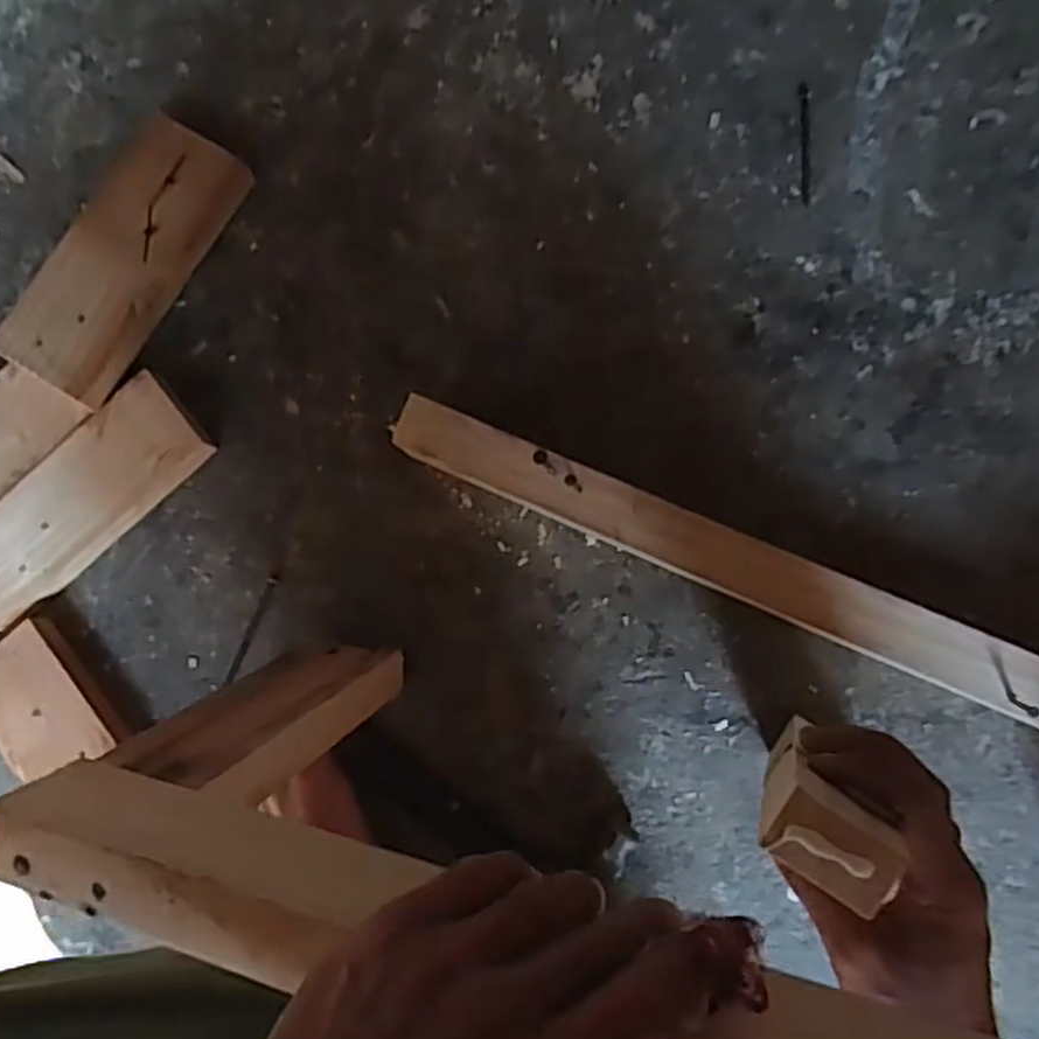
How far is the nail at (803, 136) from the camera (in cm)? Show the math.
Endpoints: (802, 82), (806, 205)
Physical span ≈ 8.0 cm
Apparent span = √((806 - 802)² + (205 - 82)²) = 123 px
Focal length ≈ 840 px
Depth = focal length · physical span / apparent span = 840 · 8.0 / 123 = 54.6 cm
